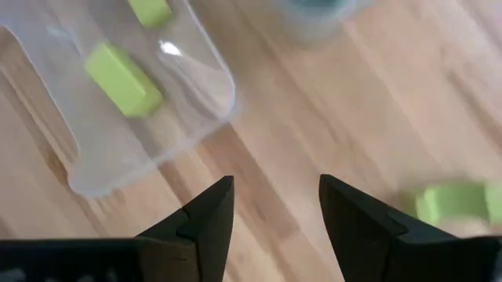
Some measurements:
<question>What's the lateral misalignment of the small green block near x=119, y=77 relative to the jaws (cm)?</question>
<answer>Left 12.9 cm.</answer>
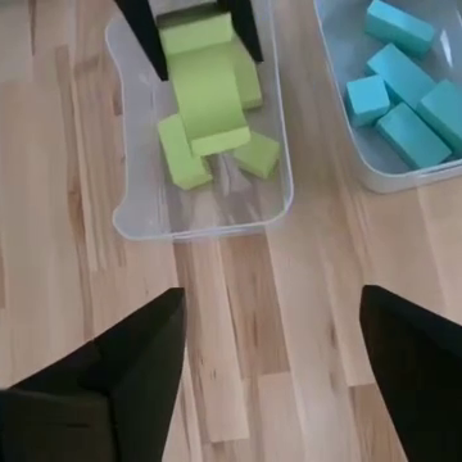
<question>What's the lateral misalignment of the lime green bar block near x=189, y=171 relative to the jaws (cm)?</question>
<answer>Left 5.5 cm.</answer>
